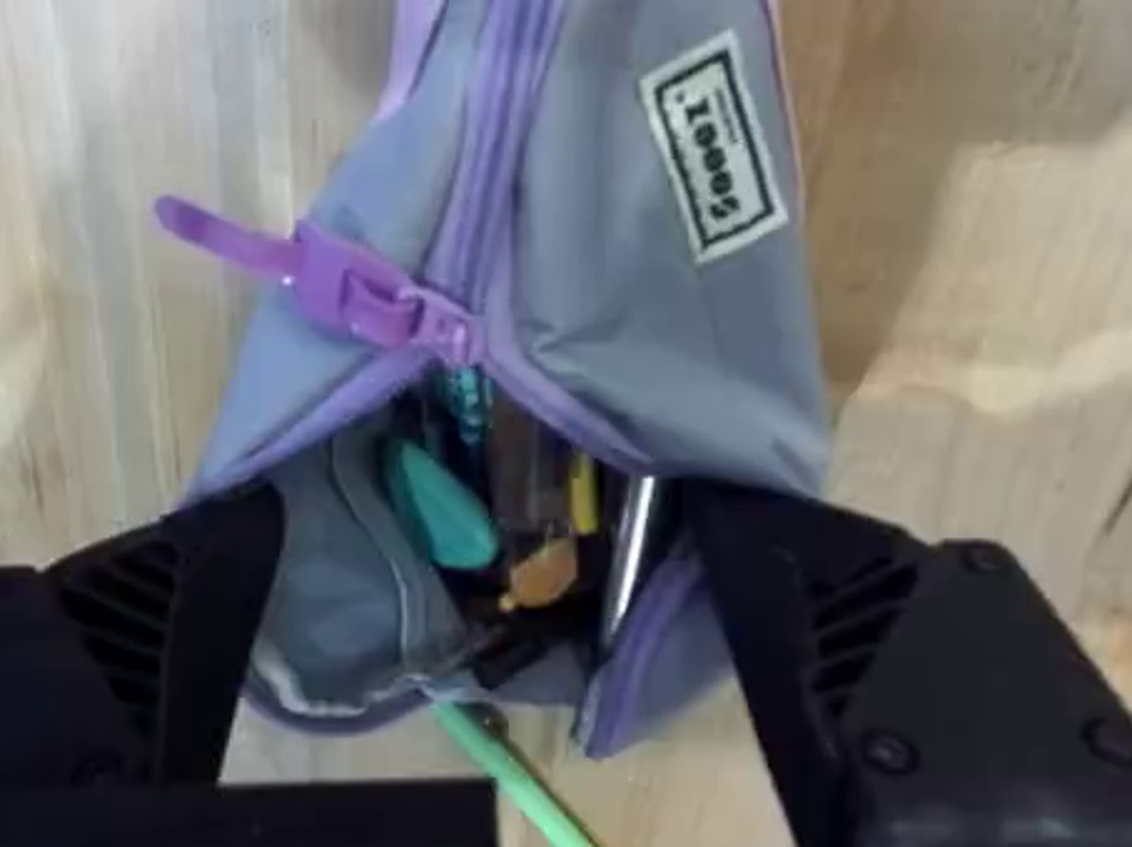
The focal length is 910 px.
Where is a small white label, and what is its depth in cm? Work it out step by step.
Pixel: (726, 203)
Edge pixels: (684, 53), (747, 245)
Size in the image = sqrt((747 - 684)**2 + (245 - 53)**2) = 202 px
Real size ~ 3.9 cm
Distance from the camera = focal length * real size / size in the image = 910 * 3.9 / 202 = 17.6 cm
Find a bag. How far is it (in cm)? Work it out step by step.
Pixel: (544, 247)
Edge pixels: (223, 408), (814, 346)
Size in the image = sqrt((814 - 223)**2 + (408 - 346)**2) = 594 px
Real size ~ 12.0 cm
Distance from the camera = focal length * real size / size in the image = 910 * 12.0 / 594 = 18.4 cm
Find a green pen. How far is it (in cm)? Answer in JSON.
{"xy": [482, 746], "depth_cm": 32.1}
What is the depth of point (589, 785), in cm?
32.6
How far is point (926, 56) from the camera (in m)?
0.197
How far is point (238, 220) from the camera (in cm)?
26.5
